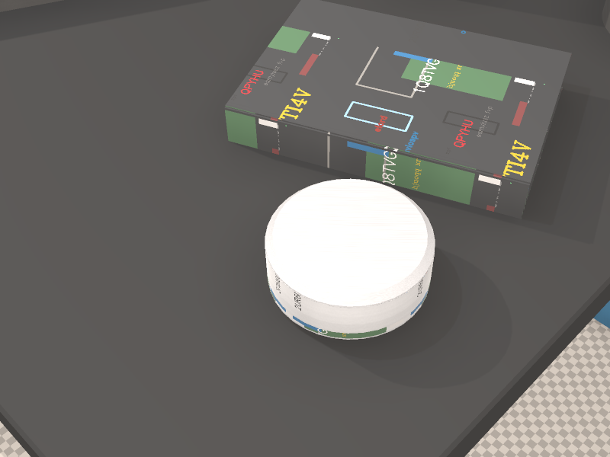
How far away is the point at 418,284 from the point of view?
0.405 metres

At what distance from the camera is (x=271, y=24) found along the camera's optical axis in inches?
23.64

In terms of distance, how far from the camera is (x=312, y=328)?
414mm

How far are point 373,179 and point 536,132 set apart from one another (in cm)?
9.6

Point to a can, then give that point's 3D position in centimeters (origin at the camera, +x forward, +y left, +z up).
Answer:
[349,258], at (40.8, -2.2, -1.5)

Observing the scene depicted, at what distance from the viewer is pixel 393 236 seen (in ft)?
1.367

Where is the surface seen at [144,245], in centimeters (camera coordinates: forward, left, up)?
(46.2, 8.8, -0.9)

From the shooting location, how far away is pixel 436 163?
0.465 metres

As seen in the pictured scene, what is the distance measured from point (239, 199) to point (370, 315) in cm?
12.3

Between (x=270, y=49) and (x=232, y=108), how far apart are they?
0.060 metres

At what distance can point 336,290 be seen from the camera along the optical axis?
395 millimetres

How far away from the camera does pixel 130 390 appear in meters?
0.401

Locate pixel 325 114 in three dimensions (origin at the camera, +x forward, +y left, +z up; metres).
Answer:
(0.491, -0.012, 0.066)

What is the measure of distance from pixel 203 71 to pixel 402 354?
255mm

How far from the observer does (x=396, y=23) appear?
21.69 inches

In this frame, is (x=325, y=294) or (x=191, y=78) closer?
(x=325, y=294)

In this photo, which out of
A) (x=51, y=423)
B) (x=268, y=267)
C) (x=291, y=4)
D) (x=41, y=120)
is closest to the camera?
(x=51, y=423)

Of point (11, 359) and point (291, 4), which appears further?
point (291, 4)
